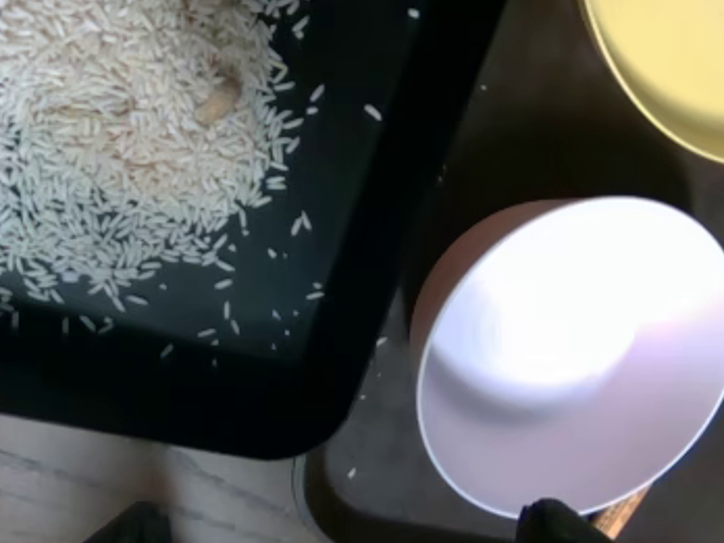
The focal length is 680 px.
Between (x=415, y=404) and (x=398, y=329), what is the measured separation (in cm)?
3.4

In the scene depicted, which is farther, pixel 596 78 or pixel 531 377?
pixel 531 377

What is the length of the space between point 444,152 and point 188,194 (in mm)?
84

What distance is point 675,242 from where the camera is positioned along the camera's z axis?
0.762ft

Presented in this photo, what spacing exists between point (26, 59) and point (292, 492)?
0.177 meters

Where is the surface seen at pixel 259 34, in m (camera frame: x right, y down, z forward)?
(-0.033, -0.075, 0.215)

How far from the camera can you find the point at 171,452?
0.842 feet

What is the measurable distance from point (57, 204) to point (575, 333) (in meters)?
0.199

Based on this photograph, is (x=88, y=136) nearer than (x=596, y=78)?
Yes

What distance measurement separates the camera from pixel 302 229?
0.239 m

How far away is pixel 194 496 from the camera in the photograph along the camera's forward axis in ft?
0.869

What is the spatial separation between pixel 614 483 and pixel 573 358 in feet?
0.167

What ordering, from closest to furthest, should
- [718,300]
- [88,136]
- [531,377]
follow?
[88,136] < [718,300] < [531,377]

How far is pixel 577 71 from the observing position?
24.5 cm

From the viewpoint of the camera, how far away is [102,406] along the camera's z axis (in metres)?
0.211

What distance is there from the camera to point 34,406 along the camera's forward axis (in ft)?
0.653

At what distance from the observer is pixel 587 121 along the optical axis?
25.2 cm

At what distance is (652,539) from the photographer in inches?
12.96

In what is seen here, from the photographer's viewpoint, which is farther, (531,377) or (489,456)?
(531,377)

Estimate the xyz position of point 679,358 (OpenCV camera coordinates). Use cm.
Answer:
(11.9, 3.3, 25.7)

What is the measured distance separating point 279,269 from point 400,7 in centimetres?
9.7

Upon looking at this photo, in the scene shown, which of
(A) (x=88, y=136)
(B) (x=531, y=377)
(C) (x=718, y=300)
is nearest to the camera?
(A) (x=88, y=136)

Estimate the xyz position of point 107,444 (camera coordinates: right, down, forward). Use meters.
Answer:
(-0.096, 0.065, 0.249)
